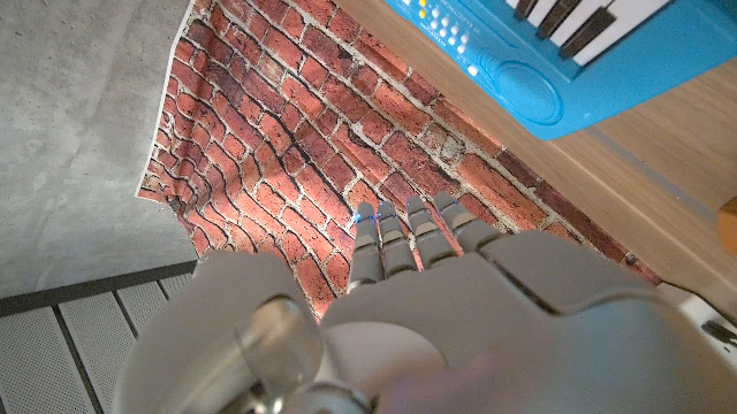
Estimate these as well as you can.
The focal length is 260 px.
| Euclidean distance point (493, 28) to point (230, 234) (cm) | 89.6 |
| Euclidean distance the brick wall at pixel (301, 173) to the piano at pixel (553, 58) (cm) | 59.2 |
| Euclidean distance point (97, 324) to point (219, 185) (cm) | 92.0 |
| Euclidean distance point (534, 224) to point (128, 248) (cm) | 169.7 |
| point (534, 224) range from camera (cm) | 50.3 |
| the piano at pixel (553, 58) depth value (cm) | 17.4 |
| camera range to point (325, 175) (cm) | 65.4 |
